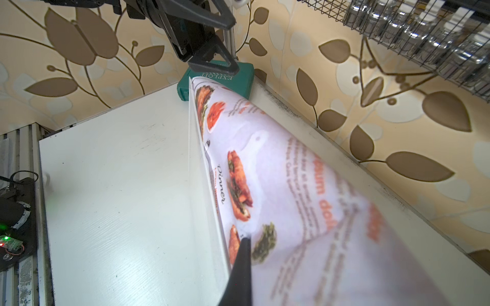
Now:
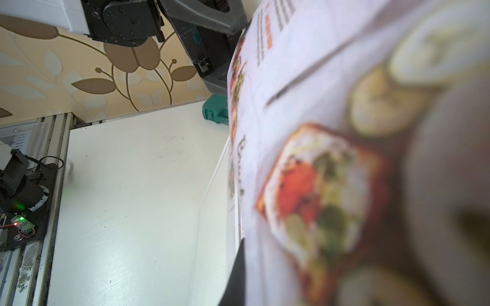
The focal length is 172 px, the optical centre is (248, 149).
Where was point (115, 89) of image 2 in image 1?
[78, 88]
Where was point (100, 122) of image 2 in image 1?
[71, 126]
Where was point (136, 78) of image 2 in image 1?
[97, 70]
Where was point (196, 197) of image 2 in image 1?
[187, 179]
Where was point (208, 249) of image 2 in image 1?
[209, 224]
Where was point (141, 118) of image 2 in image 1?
[114, 113]
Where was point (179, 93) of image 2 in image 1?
[149, 80]
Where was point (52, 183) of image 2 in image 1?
[32, 197]
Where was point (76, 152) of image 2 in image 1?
[50, 162]
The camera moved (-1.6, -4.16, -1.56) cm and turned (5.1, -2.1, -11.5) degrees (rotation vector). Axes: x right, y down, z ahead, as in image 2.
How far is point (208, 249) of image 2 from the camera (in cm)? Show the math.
In image 1: (209, 224)
Lens distortion: small, but non-square pixels can throw off triangulation
Estimated depth ≈ 39.9 cm
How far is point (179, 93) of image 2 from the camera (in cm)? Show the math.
In image 1: (149, 80)
Lens distortion: small
With the camera's turn undone = (149, 80) rotated by (-5.1, 2.1, 11.5) degrees = (174, 82)
Disparity in y = 82 - 93 = -11 px
Pixels from centre = 82 - 149 = -67 px
Depth = (focal length × move down - pixels from centre × move ahead) / disparity = (172 × (-4.16) - (-67) × (-1.56)) / (-11) = (-715.52 - 104.52) / (-11) = -820.04 / (-11) = 74.5 cm
